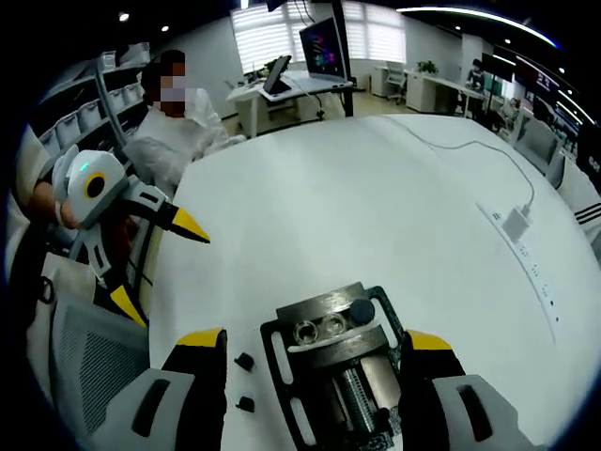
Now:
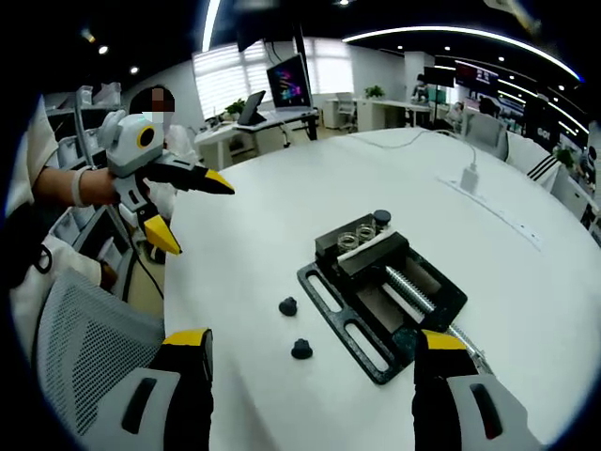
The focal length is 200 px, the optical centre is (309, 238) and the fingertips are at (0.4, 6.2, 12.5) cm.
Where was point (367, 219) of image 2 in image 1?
[351, 293]
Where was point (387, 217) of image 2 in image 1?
[368, 315]
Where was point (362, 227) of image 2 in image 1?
[334, 315]
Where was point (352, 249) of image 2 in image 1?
[308, 343]
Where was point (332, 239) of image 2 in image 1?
[293, 316]
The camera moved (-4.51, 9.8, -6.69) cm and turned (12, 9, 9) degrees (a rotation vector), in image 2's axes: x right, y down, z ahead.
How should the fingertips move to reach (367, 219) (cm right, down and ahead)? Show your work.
Match in image 1: (351, 293)
Lens distortion: small
Without the rotation = (351, 293) rotated by (-12, -9, -9) degrees = (333, 334)
Parallax in y = 334 - 219 = 115 px
Pixels from centre = 334 - 238 = 96 px
Depth = (focal length * move down - pixels from centre * move ahead) / parallax = (200 * 9.8 - 96 * (-6.69)) / 115 = (1960 - (-642.24)) / 115 = 2602.24 / 115 = 22.6 cm
Right of the camera ≈ 6.8 cm
Down from the camera ≈ -2.2 cm
From the fingertips = (right, down, depth) - fingertips = (6.8, -2.2, 22.6) - (0.4, 6.2, 12.5) = (6.4, -8.4, 10.1) cm
If I closed now, would that point be between the fingertips? no
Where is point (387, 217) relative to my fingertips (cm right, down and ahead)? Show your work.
Match in image 1: (368, 315)
Lens distortion: small
Without the rotation = (368, 315) rotated by (-12, -9, -9) degrees = (355, 355)
Parallax in y = 355 - 217 = 138 px
Pixels from centre = 355 - 238 = 117 px
Depth = (focal length * move down - pixels from centre * move ahead) / parallax = (200 * 9.8 - 117 * (-6.69)) / 138 = (1960 - (-782.73)) / 138 = 2742.73 / 138 = 19.9 cm
Right of the camera ≈ 8.2 cm
Down from the camera ≈ -2.2 cm
From the fingertips = (right, down, depth) - fingertips = (8.2, -2.2, 19.9) - (0.4, 6.2, 12.5) = (7.8, -8.4, 7.4) cm
If I closed now, would that point be between the fingertips? no
